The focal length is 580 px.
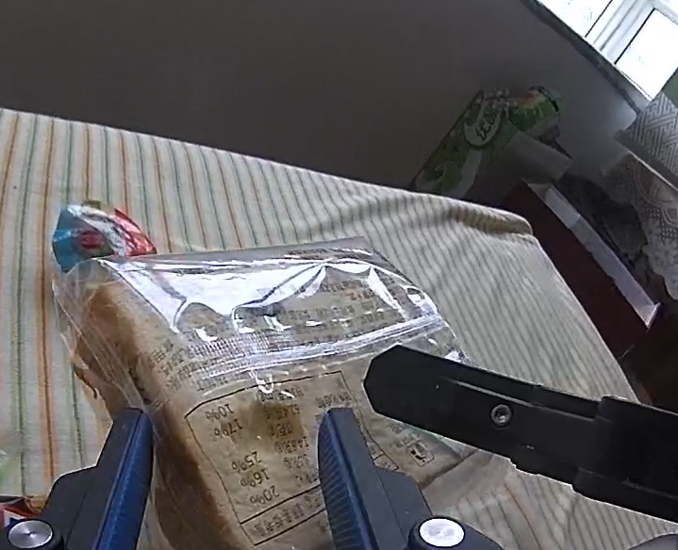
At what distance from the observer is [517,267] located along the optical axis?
0.44m

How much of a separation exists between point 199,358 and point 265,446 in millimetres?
25

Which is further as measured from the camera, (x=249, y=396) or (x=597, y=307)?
(x=597, y=307)

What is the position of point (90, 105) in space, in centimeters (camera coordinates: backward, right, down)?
(-68.2, -31.6, -22.3)

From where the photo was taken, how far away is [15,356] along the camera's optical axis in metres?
0.17

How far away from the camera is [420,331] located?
19.2cm

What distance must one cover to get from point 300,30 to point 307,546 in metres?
0.72

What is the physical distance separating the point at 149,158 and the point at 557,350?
0.968 feet

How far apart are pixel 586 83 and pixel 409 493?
1098mm

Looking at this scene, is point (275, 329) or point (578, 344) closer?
point (275, 329)

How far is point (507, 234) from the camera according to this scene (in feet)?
1.56

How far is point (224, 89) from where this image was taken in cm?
75.1

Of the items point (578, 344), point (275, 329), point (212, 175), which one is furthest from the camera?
point (578, 344)

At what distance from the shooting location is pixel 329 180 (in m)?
0.38

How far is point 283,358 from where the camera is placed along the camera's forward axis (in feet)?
0.48

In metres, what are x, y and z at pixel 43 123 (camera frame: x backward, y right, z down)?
(-0.255, -0.145, -0.077)

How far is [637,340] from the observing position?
78.9 cm

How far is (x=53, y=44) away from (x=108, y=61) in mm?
76

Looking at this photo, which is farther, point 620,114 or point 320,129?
point 620,114

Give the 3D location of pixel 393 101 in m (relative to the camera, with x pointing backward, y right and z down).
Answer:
(-0.882, 0.091, -0.270)

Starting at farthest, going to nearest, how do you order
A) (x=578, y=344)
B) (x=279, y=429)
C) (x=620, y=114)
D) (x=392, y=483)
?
(x=620, y=114)
(x=578, y=344)
(x=279, y=429)
(x=392, y=483)

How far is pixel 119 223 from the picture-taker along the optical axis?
21.6cm

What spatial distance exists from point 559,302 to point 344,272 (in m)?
0.30
